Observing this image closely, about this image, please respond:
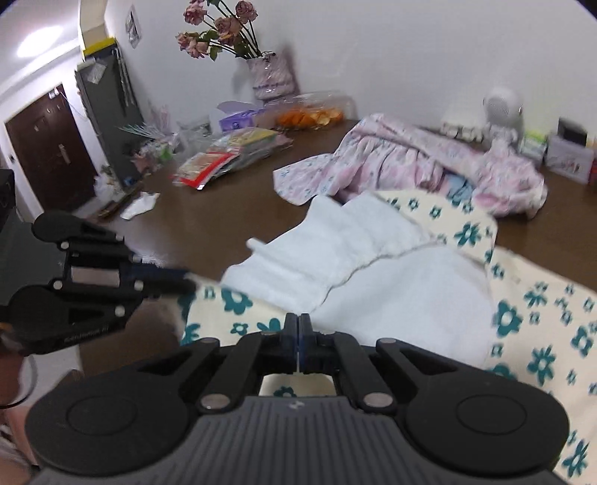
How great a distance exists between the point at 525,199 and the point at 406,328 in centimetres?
20.7

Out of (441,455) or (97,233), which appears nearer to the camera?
(441,455)

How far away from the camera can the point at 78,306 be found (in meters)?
0.136

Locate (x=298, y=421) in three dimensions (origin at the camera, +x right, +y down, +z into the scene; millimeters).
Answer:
(0, 34, 49)

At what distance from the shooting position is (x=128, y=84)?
2.290 metres

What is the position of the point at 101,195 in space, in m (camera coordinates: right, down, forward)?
(-2.607, -0.753, 2.948)

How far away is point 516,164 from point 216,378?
1.732 feet

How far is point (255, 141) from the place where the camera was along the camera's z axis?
1.988ft

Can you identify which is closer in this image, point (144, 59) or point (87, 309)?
point (87, 309)

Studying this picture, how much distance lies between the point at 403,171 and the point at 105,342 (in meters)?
0.433

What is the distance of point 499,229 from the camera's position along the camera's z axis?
271 mm

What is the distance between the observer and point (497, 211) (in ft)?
0.879

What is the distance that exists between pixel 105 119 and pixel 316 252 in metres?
3.273

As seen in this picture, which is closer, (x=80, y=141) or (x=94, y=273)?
(x=94, y=273)

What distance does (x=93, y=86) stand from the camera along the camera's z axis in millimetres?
2010

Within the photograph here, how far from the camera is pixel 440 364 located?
7.0 cm

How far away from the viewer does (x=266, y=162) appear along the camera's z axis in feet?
1.879

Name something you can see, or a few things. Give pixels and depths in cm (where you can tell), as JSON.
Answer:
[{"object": "crumpled pink garment", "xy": [410, 160], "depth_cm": 33.5}, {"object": "floral garment", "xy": [541, 317]}]
